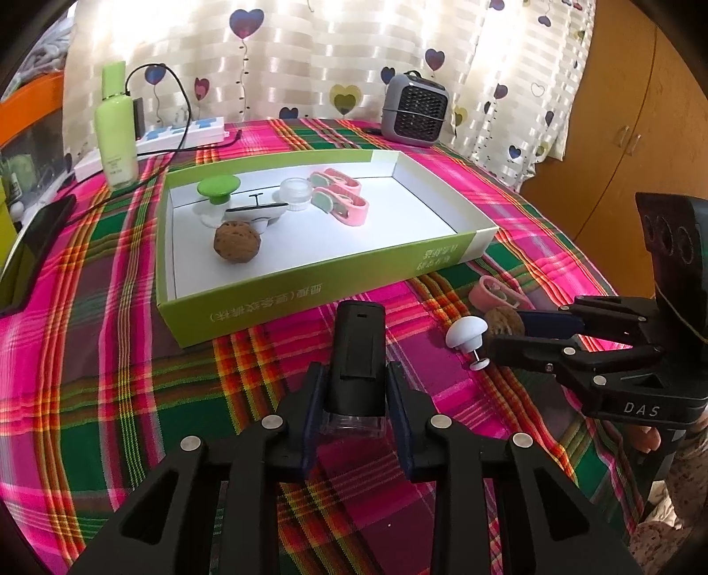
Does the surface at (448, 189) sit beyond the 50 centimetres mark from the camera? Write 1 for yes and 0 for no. 0
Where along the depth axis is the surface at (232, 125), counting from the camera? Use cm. 37.0 centimetres
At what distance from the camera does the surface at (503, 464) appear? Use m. 0.060 metres
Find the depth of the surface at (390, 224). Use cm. 22.5 centimetres
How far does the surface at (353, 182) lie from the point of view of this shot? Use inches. 9.0 inches
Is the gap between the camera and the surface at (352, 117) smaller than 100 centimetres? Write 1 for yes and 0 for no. 1
